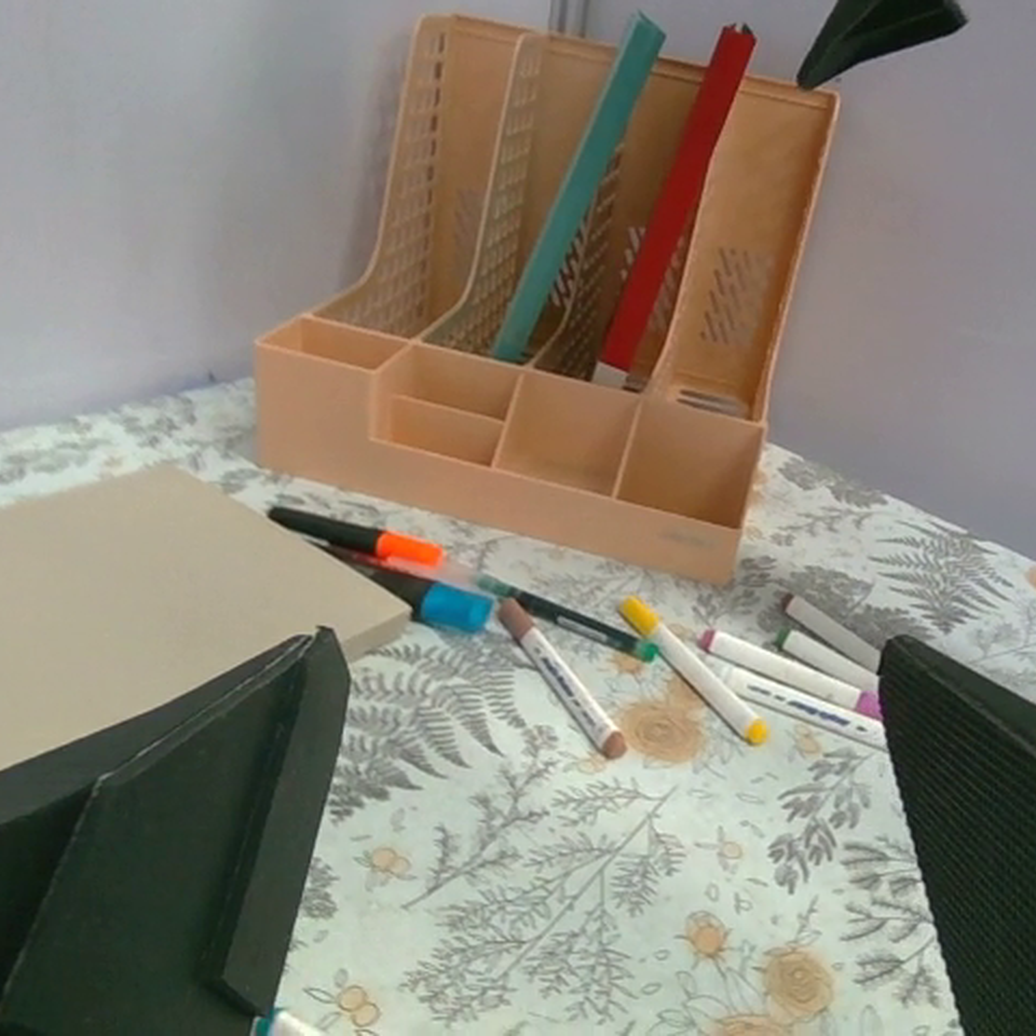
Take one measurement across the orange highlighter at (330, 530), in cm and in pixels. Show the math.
Physical size ~ 10.9 cm
Edges: (269, 515), (441, 558)
Apparent size = sqrt((441 - 269)**2 + (558 - 515)**2) = 177 px
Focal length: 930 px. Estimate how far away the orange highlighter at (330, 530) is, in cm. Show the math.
Distance = focal length * physical size / apparent size = 930 * 10.9 / 177 = 57.3 cm
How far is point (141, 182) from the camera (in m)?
0.61
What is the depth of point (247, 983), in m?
0.11
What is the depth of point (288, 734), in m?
0.12
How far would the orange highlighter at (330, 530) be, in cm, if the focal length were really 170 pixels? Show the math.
Distance = focal length * physical size / apparent size = 170 * 10.9 / 177 = 10.5 cm
